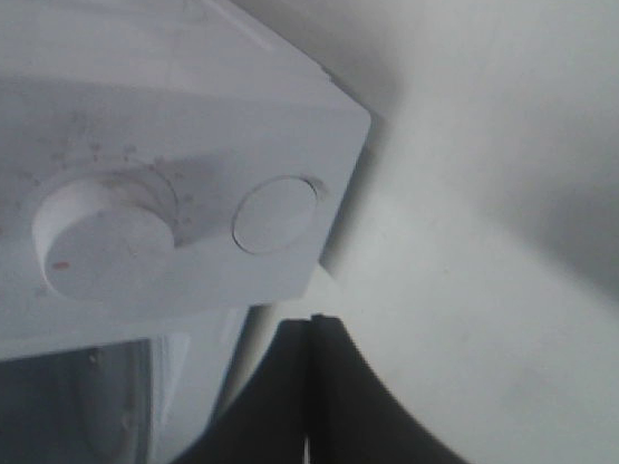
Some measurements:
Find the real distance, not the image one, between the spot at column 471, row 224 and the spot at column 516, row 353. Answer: roughly 4.3 cm
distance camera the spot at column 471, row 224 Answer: I'd estimate 19.0 cm.
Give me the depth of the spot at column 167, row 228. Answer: The depth is 16.6 cm.
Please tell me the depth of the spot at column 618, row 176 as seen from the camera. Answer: About 14.9 cm from the camera.
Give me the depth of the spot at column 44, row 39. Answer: About 16.1 cm.
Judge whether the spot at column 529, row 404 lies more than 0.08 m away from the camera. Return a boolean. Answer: true
